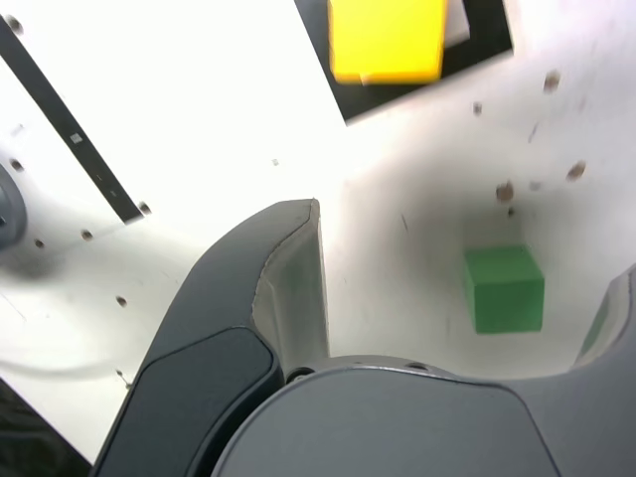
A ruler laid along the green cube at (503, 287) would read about 2.2 inches.
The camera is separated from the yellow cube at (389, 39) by 5.5 inches.
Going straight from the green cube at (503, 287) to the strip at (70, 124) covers 12.0 inches.
